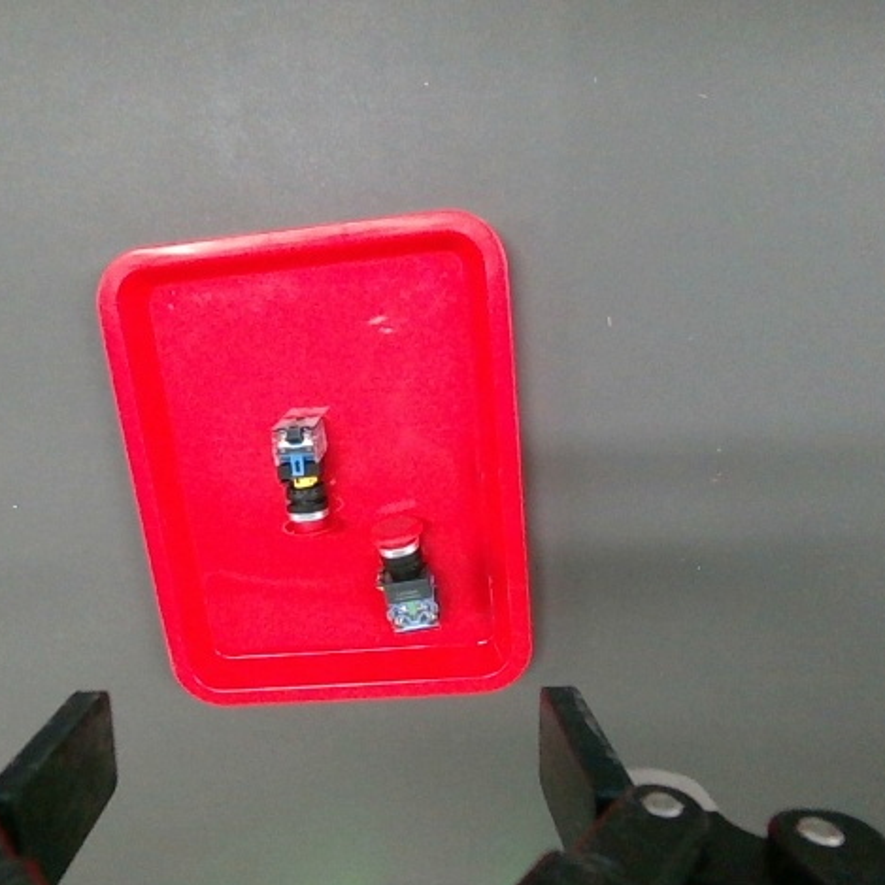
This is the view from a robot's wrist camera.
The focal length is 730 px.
side offset from the fingertips to the red tray at (240, 340): left: 83 mm
the red tray at (240, 340) forward offset from the fingertips along the approach axis: 350 mm
gripper-frame vertical shift to the red tray at (240, 340): up: 115 mm
